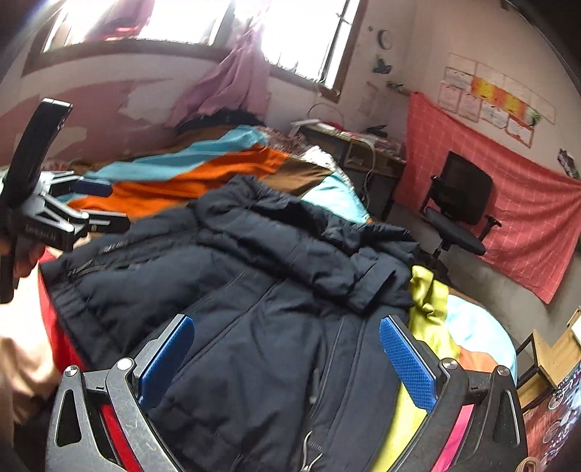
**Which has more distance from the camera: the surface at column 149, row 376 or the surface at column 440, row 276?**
I think the surface at column 440, row 276.

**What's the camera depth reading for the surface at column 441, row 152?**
It's 135.9 centimetres away.

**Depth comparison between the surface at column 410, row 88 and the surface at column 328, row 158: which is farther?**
The surface at column 410, row 88 is deeper.

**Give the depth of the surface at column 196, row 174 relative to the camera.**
56.7 centimetres, roughly.

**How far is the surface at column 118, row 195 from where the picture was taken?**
43.3 centimetres.

